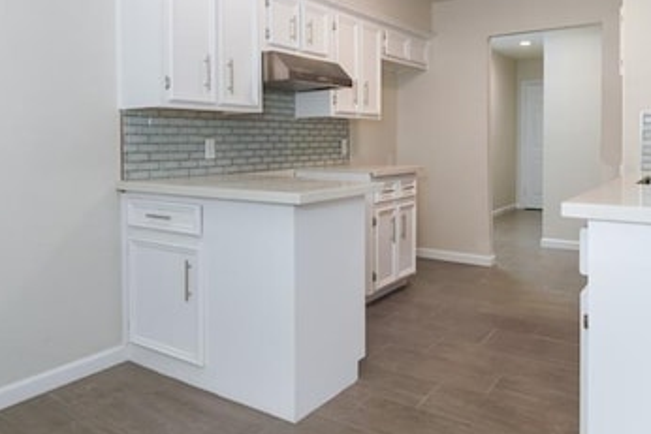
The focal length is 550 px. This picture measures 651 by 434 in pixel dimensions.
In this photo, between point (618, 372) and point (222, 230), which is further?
point (222, 230)

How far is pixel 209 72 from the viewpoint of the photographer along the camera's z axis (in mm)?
2877

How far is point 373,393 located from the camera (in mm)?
2689

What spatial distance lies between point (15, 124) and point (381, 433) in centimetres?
206

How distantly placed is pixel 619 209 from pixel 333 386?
4.85 feet

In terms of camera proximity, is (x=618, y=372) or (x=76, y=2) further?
(x=76, y=2)

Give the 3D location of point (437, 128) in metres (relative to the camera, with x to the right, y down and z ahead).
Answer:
(1.07, -0.90, 5.58)

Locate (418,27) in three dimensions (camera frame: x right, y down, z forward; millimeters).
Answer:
(852, -1802, 5166)

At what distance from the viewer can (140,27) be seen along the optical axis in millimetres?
2653

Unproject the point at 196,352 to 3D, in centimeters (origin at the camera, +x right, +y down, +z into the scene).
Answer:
(-63, 64, 264)

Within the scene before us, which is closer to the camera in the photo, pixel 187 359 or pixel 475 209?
pixel 187 359

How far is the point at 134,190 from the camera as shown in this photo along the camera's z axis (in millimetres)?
2777

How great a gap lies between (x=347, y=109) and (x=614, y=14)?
2390 mm

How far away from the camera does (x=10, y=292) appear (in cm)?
238

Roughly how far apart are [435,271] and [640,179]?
2.29 meters

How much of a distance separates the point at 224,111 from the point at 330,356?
1.45 meters

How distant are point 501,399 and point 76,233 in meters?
2.14

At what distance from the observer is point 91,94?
2.64m

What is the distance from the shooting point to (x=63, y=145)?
2528 mm

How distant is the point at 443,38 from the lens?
17.9 ft

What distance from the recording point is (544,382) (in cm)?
290

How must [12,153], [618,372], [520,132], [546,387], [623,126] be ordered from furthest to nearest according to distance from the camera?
[520,132], [623,126], [546,387], [12,153], [618,372]

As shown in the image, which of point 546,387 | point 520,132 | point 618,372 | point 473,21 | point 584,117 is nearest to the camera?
point 618,372
